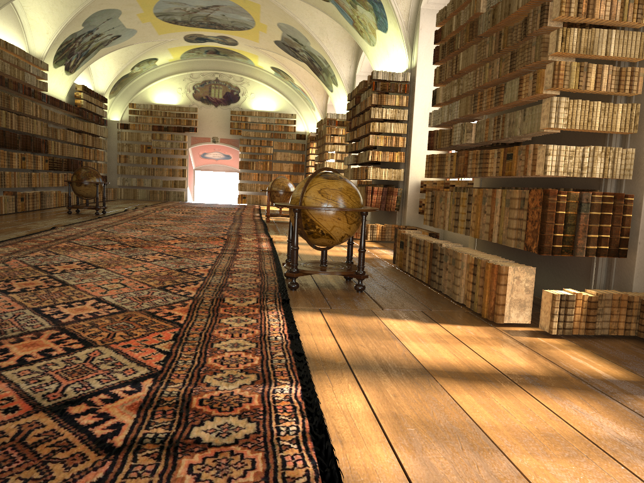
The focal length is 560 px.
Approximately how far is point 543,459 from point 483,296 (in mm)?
2948

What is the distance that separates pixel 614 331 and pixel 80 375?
4.31 meters

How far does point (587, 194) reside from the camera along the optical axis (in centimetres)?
499

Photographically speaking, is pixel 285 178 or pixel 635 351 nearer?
pixel 635 351

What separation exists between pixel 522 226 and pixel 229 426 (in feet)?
12.5

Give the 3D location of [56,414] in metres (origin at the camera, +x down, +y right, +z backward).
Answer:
(0.80, -1.32, -2.77)

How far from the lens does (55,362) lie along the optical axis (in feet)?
11.6

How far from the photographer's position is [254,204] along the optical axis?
2887cm

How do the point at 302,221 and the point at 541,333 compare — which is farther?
the point at 302,221

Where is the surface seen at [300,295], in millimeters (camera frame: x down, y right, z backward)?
(473, -234, -6193)

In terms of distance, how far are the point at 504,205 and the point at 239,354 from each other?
3390 mm

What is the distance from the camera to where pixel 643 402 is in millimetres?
3415

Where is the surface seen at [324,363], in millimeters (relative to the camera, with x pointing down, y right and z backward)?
(767, 20, -3870)

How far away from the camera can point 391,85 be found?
12.5m

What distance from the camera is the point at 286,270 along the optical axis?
26.0 feet

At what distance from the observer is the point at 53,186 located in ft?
65.1

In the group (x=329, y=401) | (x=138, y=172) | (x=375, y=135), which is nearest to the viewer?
(x=329, y=401)

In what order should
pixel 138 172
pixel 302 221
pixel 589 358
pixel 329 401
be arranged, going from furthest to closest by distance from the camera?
pixel 138 172 → pixel 302 221 → pixel 589 358 → pixel 329 401

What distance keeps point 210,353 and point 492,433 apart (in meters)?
1.94

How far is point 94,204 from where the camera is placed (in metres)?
22.2

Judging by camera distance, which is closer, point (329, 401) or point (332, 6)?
point (329, 401)

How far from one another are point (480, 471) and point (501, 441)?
0.36 m

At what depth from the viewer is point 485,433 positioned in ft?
9.44
